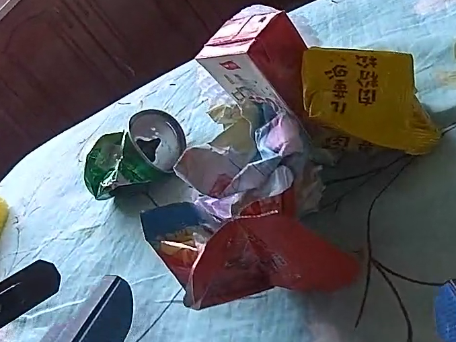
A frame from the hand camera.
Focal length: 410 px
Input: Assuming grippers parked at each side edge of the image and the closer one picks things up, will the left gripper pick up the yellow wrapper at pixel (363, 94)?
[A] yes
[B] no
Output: [B]
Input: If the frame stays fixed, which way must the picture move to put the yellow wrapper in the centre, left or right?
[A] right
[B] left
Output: [B]
